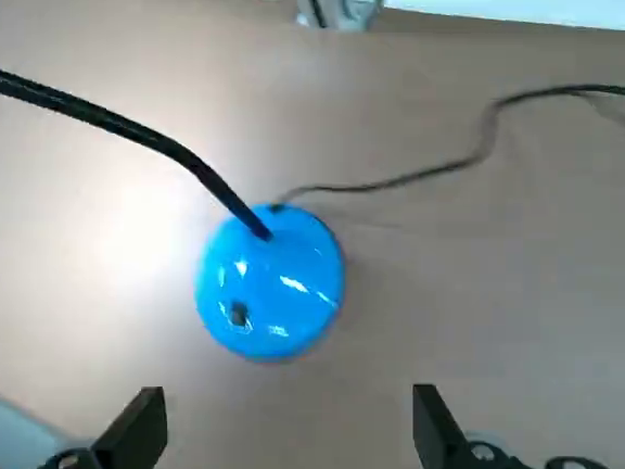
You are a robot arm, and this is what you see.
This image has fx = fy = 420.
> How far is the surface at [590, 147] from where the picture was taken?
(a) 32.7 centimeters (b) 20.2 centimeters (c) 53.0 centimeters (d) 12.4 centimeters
(a) 32.7 centimeters
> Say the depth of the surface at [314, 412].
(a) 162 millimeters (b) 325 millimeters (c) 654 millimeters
(b) 325 millimeters
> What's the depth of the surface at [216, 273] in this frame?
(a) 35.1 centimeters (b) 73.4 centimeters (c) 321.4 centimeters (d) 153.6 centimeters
(a) 35.1 centimeters
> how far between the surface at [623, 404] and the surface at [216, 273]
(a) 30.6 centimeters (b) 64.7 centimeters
(a) 30.6 centimeters
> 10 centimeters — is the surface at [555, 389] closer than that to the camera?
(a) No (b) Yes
(a) No
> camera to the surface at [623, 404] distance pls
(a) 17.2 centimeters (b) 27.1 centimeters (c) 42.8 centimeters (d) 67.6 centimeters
(b) 27.1 centimeters
